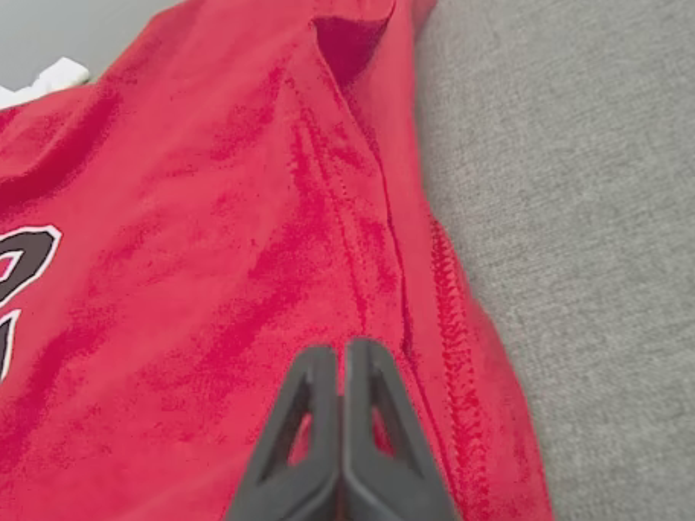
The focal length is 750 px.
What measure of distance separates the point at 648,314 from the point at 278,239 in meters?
0.096

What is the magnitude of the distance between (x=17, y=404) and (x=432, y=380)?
0.127 metres

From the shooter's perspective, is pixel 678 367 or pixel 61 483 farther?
pixel 61 483

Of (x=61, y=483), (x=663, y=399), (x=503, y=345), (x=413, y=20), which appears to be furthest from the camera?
(x=413, y=20)

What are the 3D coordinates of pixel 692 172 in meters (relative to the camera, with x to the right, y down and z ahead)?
(0.079, -0.020, 0.173)

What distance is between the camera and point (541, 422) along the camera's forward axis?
0.153m

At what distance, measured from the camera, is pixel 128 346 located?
0.691 ft

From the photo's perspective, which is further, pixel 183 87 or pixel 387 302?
pixel 183 87

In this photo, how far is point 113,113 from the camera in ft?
0.982

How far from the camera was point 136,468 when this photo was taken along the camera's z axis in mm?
184

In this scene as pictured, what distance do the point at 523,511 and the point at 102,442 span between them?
0.112m

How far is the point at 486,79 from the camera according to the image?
22.9cm

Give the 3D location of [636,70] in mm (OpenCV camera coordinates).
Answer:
(76, -50, 202)

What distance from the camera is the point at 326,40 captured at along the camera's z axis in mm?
237

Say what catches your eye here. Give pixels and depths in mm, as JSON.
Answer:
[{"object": "red hem", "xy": [454, 421], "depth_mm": 151}]

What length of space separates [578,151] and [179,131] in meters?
0.140

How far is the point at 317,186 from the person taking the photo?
21.1 cm

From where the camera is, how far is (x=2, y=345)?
0.802 feet
